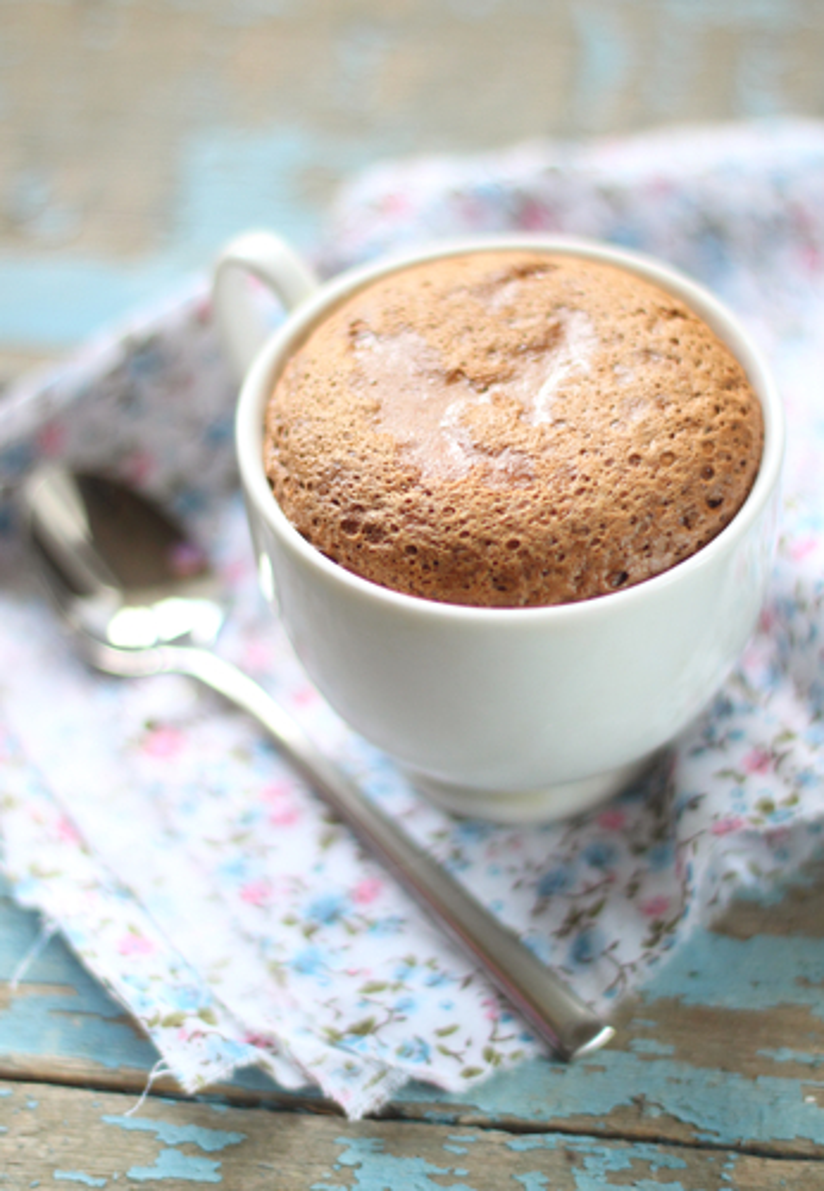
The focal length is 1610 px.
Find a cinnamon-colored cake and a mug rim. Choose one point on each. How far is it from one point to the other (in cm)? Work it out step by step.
Cinnamon-colored cake: pixel (513, 429), depth ≈ 23.4 cm
Mug rim: pixel (503, 244), depth ≈ 26.9 cm
Gap across the image ≈ 3.5 cm
Depth gap = 26.9 - 23.4 = 3.5 cm
Straight-line distance = √(gap across the image² + depth gap²) = √(3.5² + 3.5²) = 4.9 cm
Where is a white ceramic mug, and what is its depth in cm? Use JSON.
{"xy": [501, 663], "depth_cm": 22.4}
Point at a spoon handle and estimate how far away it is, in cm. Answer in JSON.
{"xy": [415, 870], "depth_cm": 25.7}
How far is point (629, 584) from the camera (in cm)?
22.6
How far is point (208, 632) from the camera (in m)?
0.304
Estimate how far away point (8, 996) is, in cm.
25.3
